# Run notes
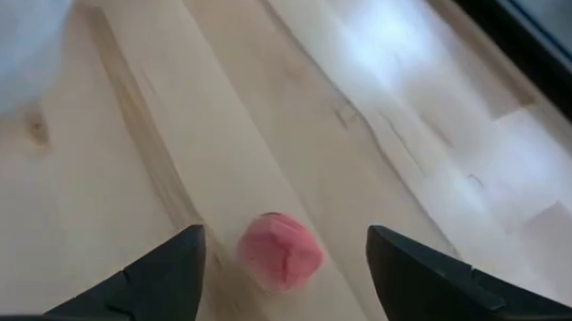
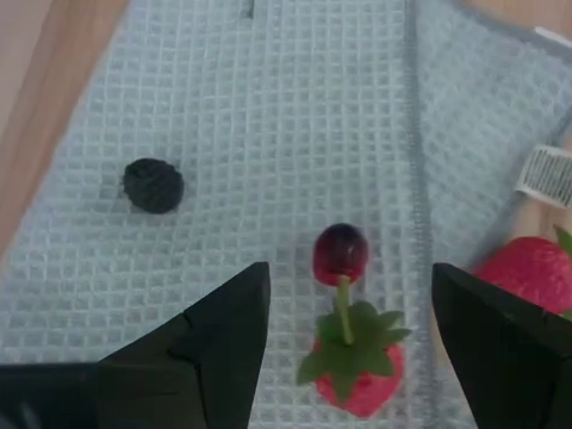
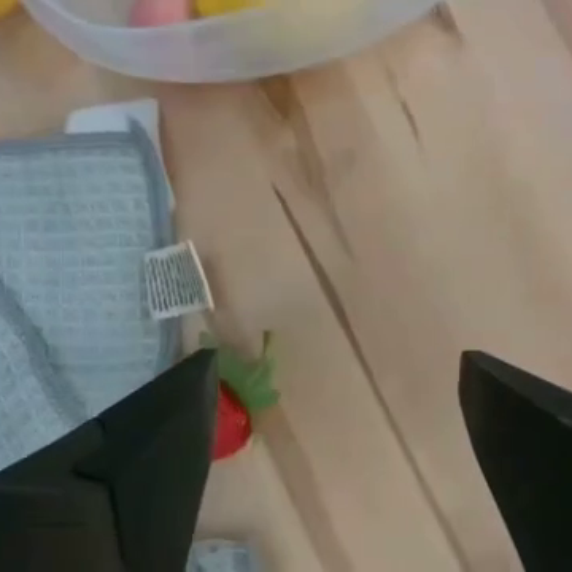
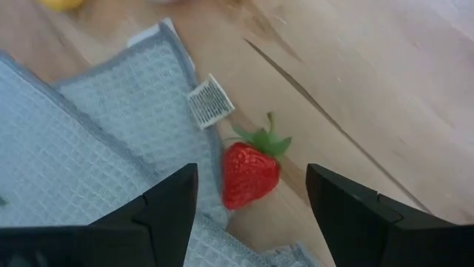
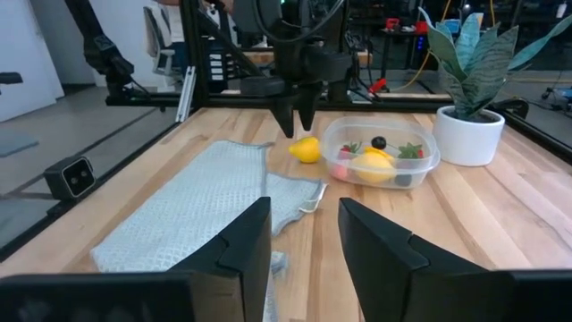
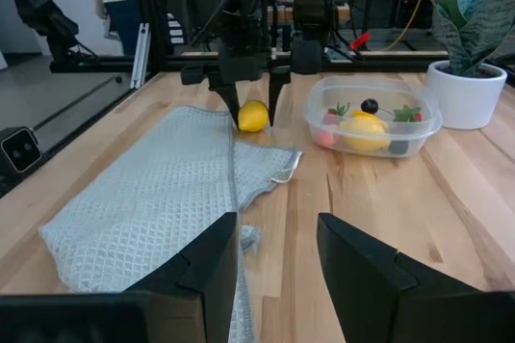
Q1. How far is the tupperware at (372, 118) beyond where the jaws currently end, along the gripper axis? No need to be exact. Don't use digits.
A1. Twenty-eight centimetres.

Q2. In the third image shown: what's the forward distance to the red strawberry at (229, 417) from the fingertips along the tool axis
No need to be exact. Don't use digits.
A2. Four centimetres.

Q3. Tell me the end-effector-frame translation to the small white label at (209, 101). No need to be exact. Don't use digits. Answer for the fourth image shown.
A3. Left three centimetres, up two centimetres and forward five centimetres.

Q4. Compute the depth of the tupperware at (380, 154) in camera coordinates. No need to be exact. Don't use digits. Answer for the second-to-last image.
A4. Forty centimetres.

